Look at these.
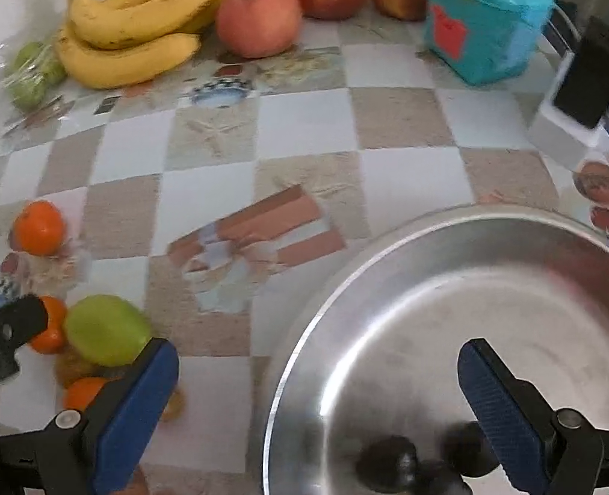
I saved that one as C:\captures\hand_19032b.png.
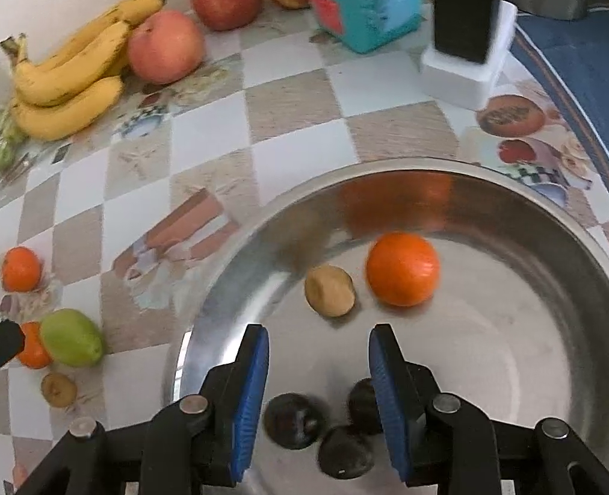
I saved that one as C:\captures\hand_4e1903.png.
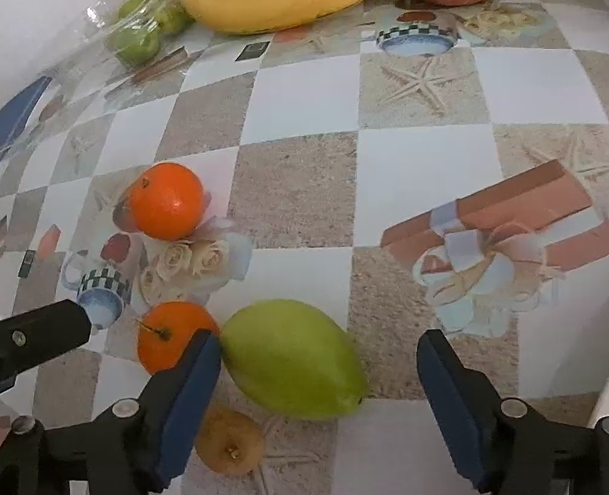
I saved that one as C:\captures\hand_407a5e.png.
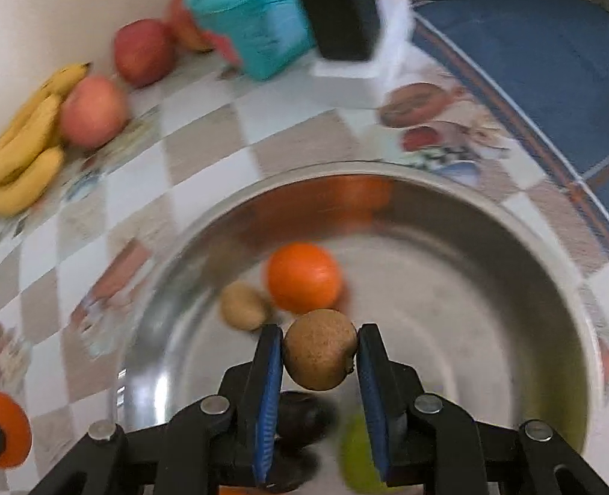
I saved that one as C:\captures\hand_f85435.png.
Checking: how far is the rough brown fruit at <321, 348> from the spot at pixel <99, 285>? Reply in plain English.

That's roughly 21.3cm.

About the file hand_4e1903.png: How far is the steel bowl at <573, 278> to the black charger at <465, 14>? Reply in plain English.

The distance is about 15.9cm.

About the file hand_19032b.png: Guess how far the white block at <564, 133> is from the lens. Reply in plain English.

I'd estimate 19.5cm.

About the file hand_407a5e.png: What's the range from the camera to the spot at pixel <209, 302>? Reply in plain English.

It's roughly 16.8cm from the lens.

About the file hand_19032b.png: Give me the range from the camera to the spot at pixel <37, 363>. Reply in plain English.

Around 19.3cm.

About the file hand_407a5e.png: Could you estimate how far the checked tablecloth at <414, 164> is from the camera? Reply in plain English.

I'd say 16.0cm.

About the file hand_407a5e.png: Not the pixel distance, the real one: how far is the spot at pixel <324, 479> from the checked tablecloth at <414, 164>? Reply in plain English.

Just about 13.9cm.

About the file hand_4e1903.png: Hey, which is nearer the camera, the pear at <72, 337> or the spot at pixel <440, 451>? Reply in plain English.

The spot at pixel <440, 451>, I think.

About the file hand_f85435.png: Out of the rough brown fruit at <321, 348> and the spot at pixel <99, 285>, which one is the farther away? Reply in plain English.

The spot at pixel <99, 285>, it's more distant.

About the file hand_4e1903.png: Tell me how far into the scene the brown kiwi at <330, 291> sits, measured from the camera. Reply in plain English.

About 18.0cm from the camera.

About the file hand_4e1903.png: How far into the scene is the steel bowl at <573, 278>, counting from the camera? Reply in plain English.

The steel bowl at <573, 278> sits about 15.0cm away.

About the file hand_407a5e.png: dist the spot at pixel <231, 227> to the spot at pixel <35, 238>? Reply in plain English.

Estimated: 20.0cm.

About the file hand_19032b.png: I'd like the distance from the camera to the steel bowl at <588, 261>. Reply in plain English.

Estimated at 15.8cm.

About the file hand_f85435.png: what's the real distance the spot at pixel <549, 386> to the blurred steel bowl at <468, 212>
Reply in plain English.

Roughly 8.9cm.

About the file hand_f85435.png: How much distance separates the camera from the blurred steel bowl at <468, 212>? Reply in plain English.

Around 15.7cm.

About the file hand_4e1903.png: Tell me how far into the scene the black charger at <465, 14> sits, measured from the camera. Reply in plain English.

Close to 16.9cm.

